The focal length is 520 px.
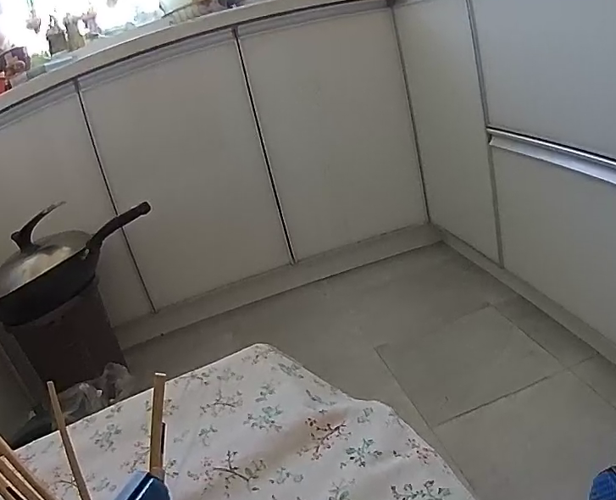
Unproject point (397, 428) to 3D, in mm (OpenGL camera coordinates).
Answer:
(89, -180, -501)

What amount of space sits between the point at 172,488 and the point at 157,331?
37.55 inches

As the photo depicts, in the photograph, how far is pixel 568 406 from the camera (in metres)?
0.78

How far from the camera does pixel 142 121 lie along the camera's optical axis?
120.9 cm

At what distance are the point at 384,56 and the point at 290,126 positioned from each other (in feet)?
1.00

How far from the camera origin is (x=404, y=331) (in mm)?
1144

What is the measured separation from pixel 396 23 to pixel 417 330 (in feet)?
2.57

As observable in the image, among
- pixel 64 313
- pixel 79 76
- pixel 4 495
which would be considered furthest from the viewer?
pixel 79 76

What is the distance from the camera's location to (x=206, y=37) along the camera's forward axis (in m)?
1.18

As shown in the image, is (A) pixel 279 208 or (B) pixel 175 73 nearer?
(B) pixel 175 73

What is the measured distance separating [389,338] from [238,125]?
2.078 feet

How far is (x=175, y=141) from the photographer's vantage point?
124.5cm

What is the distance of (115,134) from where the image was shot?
120.3 cm

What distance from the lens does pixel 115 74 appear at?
1.16 metres

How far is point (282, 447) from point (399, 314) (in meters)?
0.75

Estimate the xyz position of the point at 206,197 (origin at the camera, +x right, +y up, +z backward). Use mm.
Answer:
(-258, 138, -1309)

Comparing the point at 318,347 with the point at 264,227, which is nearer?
the point at 318,347

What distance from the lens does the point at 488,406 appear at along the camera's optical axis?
848 mm

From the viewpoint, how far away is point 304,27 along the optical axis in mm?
1224

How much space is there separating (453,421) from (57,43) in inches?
67.16

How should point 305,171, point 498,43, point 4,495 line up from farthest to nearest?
point 305,171
point 498,43
point 4,495

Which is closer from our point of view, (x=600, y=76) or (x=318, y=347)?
(x=600, y=76)

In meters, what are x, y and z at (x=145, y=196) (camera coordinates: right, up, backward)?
(-0.409, 0.143, -1.267)
